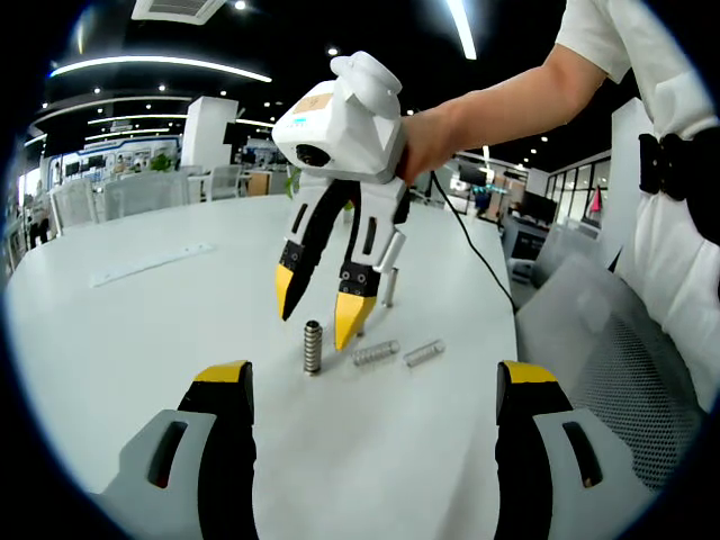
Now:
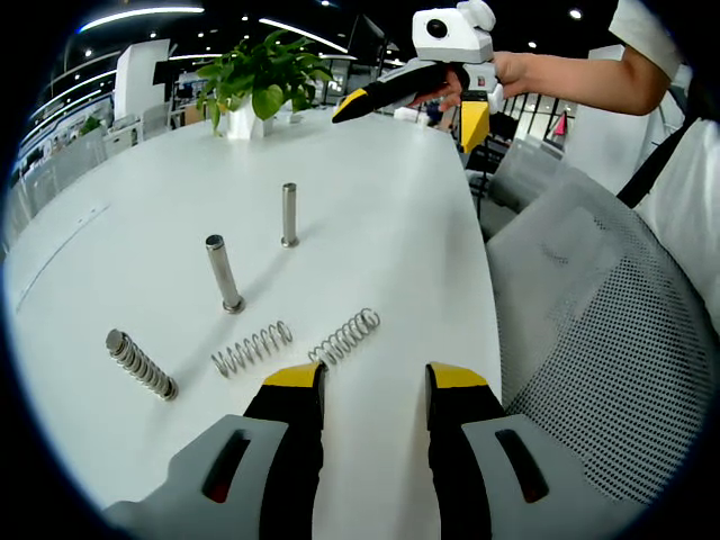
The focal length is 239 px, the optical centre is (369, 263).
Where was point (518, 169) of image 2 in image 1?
[557, 252]
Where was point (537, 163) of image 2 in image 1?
[574, 245]
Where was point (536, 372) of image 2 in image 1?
hidden
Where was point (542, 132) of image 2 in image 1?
[581, 210]
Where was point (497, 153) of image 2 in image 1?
[539, 239]
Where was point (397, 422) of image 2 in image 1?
[455, 398]
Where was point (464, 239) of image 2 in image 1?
[498, 311]
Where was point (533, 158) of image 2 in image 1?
[571, 239]
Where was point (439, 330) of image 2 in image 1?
[479, 358]
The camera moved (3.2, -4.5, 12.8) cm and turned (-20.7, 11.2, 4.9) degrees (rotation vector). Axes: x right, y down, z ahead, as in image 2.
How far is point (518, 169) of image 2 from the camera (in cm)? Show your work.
Match in image 1: (557, 252)
Lens distortion: too large to triangulate
Depth ≈ 127.4 cm
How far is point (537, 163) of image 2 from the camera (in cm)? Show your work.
Match in image 1: (574, 245)
Lens distortion: too large to triangulate
Depth ≈ 119.9 cm
